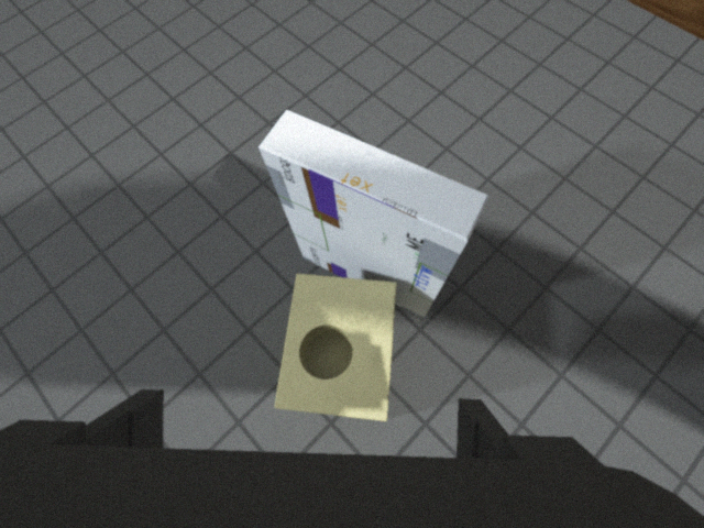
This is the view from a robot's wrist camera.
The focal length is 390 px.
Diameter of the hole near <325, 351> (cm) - 2.4 centimetres
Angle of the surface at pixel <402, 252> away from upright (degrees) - 0 deg
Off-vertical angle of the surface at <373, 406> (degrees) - 90 deg
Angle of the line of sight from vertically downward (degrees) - 21 deg
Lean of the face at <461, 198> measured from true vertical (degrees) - 90 deg
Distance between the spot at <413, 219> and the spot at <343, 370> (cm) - 9.0 centimetres
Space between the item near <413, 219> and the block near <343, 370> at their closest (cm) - 0.4 centimetres
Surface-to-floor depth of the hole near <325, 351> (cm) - 1.7 centimetres
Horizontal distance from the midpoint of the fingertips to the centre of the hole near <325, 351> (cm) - 3.0 centimetres
